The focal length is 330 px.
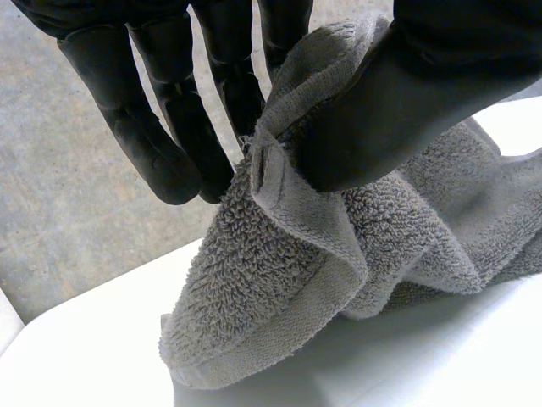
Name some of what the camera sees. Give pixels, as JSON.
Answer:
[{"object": "towel", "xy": [279, 289]}]

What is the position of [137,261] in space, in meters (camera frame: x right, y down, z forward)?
(-0.269, 0.111, 0.664)

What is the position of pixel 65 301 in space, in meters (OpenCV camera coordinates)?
(-0.391, 0.180, 0.625)

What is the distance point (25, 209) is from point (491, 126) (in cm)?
93.4

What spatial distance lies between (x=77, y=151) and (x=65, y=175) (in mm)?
50

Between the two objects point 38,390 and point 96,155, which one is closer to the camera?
point 38,390

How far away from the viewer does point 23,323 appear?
592 mm

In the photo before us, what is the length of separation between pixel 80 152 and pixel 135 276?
25.1 centimetres

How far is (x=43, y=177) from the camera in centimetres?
59.3

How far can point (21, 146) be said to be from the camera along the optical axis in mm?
576

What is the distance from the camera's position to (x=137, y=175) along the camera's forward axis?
2.121 feet

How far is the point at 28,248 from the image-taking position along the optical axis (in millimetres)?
597

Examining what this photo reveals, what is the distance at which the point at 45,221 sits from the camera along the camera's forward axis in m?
0.601

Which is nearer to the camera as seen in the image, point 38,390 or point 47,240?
point 38,390

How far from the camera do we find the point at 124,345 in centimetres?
40.7

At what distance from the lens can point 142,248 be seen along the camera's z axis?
0.665 meters

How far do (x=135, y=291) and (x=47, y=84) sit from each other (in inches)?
15.49
